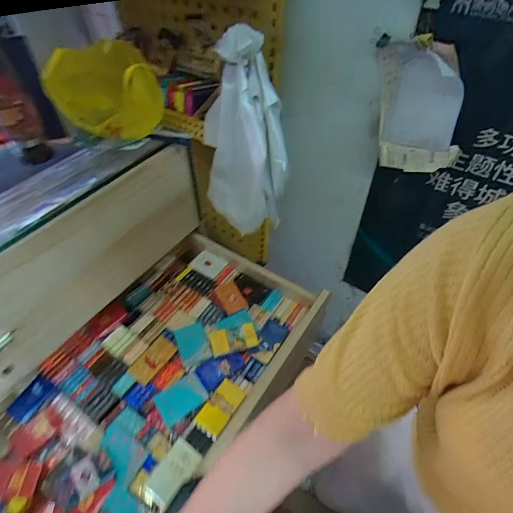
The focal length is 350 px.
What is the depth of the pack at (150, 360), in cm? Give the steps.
Endpoints: (171, 341), (135, 379)
True size ≈ 11.5 cm
Size in the image = sqrt((171 - 135)^2 + (379 - 341)^2) = 52 px
Distance from the camera = focal length * true size / size in the image = 350 * 11.5 / 52 = 77.4 cm
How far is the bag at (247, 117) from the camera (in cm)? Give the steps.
Endpoints: (236, 23), (252, 234)
True size ≈ 40.3 cm
Size in the image = sqrt((252 - 236)^2 + (234 - 23)^2) = 212 px
Distance from the camera = focal length * true size / size in the image = 350 * 40.3 / 212 = 66.5 cm
